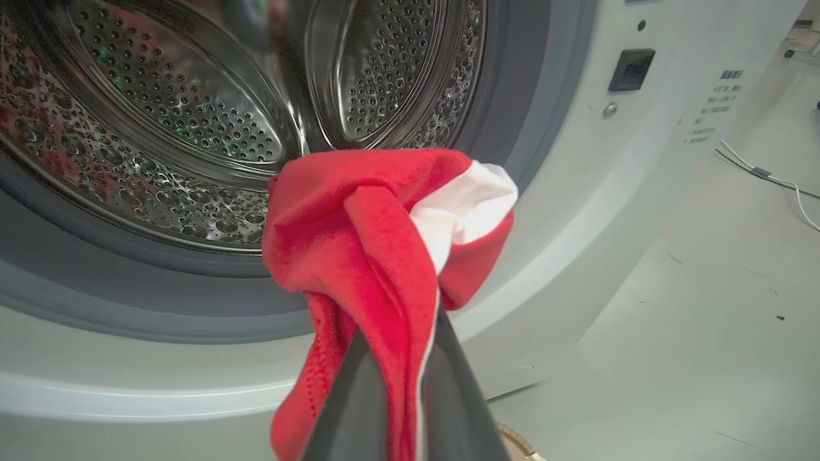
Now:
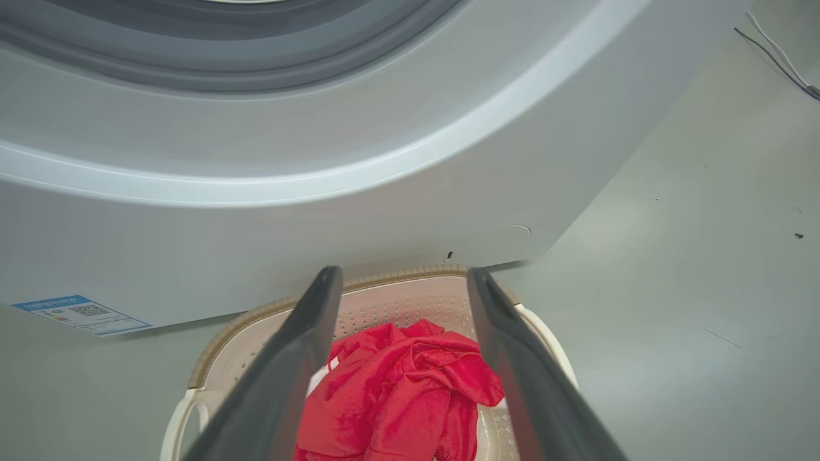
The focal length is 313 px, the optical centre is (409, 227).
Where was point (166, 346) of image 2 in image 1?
out of view
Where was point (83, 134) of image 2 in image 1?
[168, 370]
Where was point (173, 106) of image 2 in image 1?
[244, 343]
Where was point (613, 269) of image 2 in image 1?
[616, 377]
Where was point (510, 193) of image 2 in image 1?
[513, 345]
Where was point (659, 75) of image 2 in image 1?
[618, 261]
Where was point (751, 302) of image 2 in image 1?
[749, 392]
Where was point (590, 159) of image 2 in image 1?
[576, 312]
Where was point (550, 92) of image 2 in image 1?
[536, 291]
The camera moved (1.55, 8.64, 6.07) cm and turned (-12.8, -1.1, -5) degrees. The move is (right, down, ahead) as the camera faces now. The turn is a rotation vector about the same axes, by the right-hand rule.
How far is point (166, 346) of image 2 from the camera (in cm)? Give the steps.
Match in image 1: out of view, so can't triangulate
Depth by eye ≈ 35.7 cm
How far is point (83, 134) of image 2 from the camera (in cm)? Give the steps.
Match in image 1: (168, 370)
Lens distortion: too large to triangulate
Depth by eye ≈ 16.1 cm
